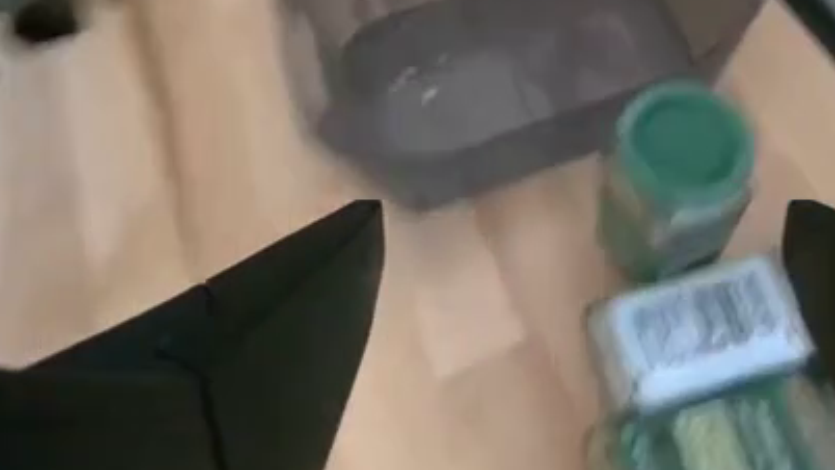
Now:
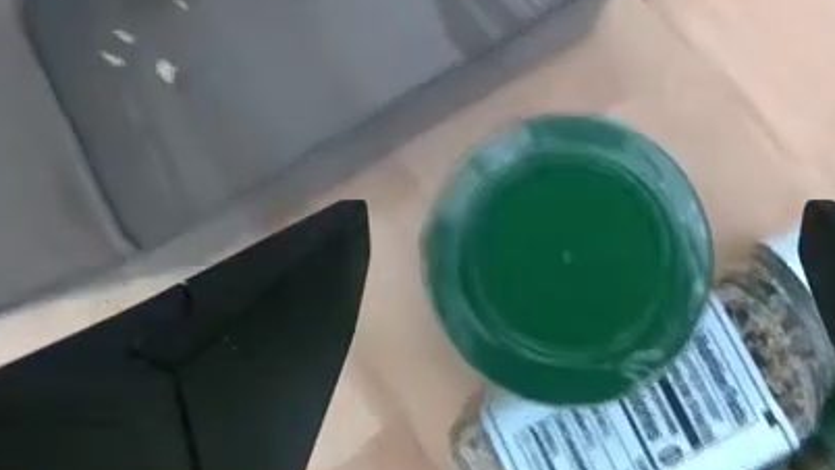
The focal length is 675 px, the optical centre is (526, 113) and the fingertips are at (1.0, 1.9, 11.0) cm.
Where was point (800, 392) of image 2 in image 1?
[800, 326]
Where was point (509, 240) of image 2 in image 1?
[655, 129]
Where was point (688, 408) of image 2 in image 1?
[738, 312]
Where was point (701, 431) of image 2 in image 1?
[745, 325]
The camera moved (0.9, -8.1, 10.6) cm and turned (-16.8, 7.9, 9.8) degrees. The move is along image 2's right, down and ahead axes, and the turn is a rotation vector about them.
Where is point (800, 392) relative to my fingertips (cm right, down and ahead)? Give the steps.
Match in image 1: (800, 326)
Lens distortion: small
With the camera's turn undone = (800, 326) rotated by (16.8, -7.9, -9.8) degrees = (702, 80)
Disparity in y = 80 - 392 = -312 px
Pixels from centre = 80 - 113 = -33 px
Depth = (focal length × move down - pixels from centre × move ahead) / disparity = (675 × (-8.1) - (-33) × 10.6) / (-312) = (-5467.5 - (-349.8)) / (-312) = -5117.7 / (-312) = 16.4 cm
Right of the camera = (x - centre x) × depth / focal length = (800 - 526) × 16.4 / 675 = 6.7 cm
Down from the camera = (y - centre y) × depth / focal length = (392 - 113) × 16.4 / 675 = 6.8 cm
From the fingertips = (right, down, depth) - fingertips = (6.7, 6.8, 16.4) - (1.0, 1.9, 11.0) = (5.7, 4.9, 5.4) cm
Between the fingers? no
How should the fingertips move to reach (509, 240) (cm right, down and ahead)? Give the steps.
Match in image 1: (655, 129)
Lens distortion: small
With the camera's turn undone = (655, 129) rotated by (16.8, -7.9, -9.8) degrees = (547, -86)
Disparity in y = -86 - 240 = -326 px
Pixels from centre = -86 - 113 = -199 px
Depth = (focal length × move down - pixels from centre × move ahead) / disparity = (675 × (-8.1) - (-199) × 10.6) / (-326) = (-5467.5 - (-2109.4)) / (-326) = -3358.1 / (-326) = 10.3 cm
Right of the camera = (x - centre x) × depth / focal length = (509 - 526) × 10.3 / 675 = -0.3 cm
Down from the camera = (y - centre y) × depth / focal length = (240 - 113) × 10.3 / 675 = 1.9 cm
From the fingertips = (right, down, depth) - fingertips = (-0.3, 1.9, 10.3) - (1.0, 1.9, 11.0) = (-1.3, 0.0, -0.7) cm
Between the fingers? yes
